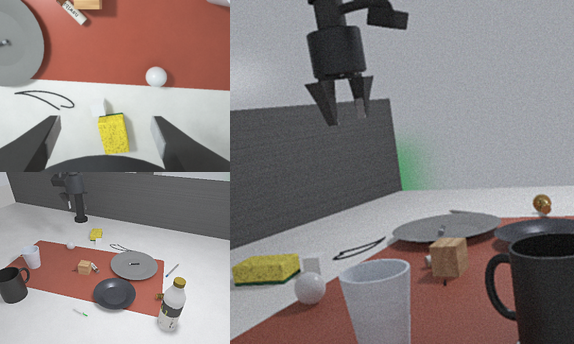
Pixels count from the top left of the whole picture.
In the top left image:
Does reaching the battery at 70,9 mean moving the hand left or right?

Left

To get the tool pointing straight at the sponge at 113,133, which way do I go and by how much? [inches]

Right by 1 in and down by 7 in

Gripper needs to go left or right to reach the ball at 156,77?

Right

camera to the ball at 156,77 distance pls
[inches]

Around 13 in

How far does the battery at 70,9 lie from the point of view of this shot? [inches]

Around 13 in

